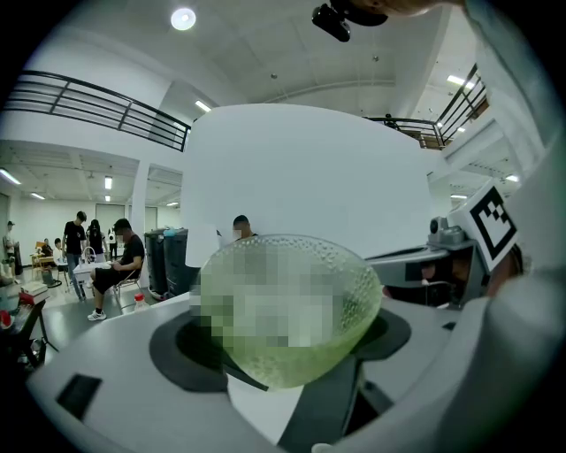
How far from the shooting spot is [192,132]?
7.809 feet

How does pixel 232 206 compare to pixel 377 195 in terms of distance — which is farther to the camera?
pixel 232 206

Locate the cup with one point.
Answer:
(296,349)

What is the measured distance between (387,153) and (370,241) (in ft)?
3.097

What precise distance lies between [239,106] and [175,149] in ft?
5.643

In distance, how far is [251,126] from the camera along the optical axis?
1713 millimetres

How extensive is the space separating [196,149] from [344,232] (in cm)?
307.0

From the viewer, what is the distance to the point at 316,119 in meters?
1.355

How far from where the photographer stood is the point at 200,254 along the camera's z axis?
46.7cm

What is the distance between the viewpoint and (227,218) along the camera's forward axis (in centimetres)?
184.6

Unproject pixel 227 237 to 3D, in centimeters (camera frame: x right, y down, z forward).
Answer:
(-81.7, 14.7, 184.8)

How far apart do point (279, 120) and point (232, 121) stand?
0.985 meters

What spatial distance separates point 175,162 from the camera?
89.06 inches

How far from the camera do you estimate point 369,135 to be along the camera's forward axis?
114.1 cm

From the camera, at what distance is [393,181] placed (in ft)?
3.547

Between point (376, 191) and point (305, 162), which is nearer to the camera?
point (376, 191)

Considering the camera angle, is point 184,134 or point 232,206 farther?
point 184,134

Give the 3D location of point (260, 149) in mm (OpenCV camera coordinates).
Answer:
(-320, -1065, 1645)
